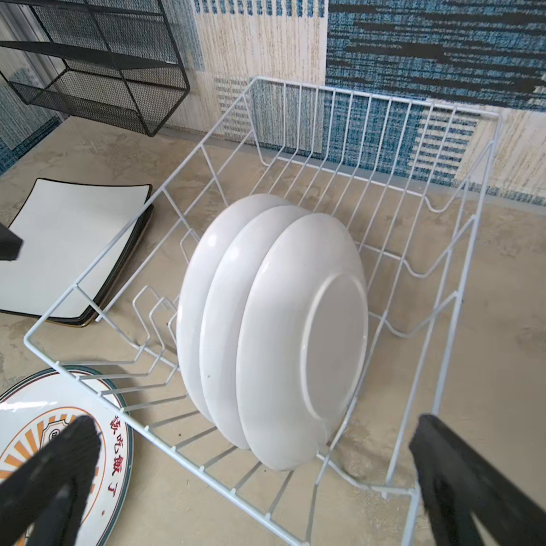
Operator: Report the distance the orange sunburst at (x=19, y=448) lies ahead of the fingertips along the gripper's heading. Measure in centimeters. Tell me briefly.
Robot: About 16.5 cm, forward only.
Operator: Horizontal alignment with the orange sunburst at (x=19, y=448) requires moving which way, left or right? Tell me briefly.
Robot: The orange sunburst at (x=19, y=448)? left.
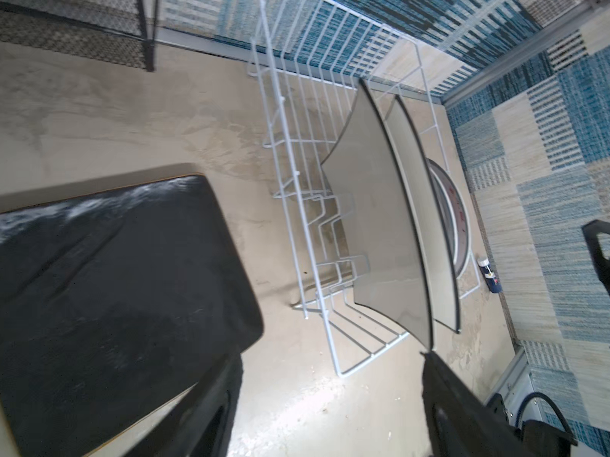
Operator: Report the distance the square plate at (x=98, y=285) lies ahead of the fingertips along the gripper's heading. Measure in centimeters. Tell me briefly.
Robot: About 13.2 cm, forward only.
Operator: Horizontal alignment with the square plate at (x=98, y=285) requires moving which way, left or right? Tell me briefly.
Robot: The square plate at (x=98, y=285)? left.
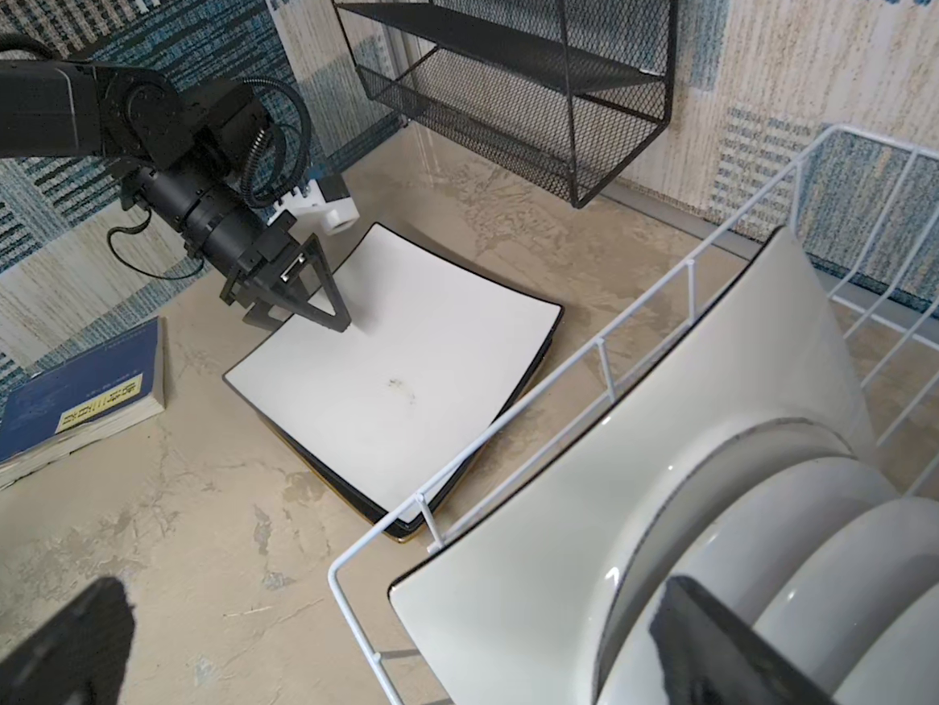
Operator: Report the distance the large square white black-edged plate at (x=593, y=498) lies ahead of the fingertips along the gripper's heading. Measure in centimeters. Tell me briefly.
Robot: About 7.5 cm, forward only.
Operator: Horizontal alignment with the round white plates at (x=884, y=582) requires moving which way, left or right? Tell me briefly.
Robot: The round white plates at (x=884, y=582)? right.
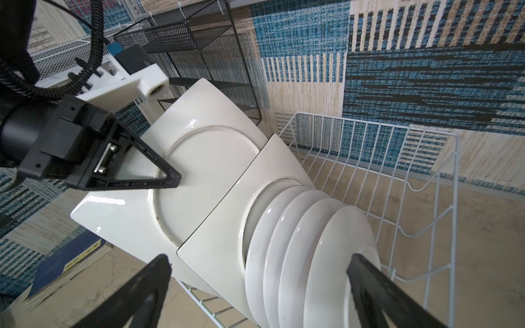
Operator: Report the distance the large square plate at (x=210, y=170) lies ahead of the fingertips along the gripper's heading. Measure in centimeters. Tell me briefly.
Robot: About 14.6 cm, forward only.
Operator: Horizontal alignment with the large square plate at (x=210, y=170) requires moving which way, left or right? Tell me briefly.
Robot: The large square plate at (x=210, y=170)? left.
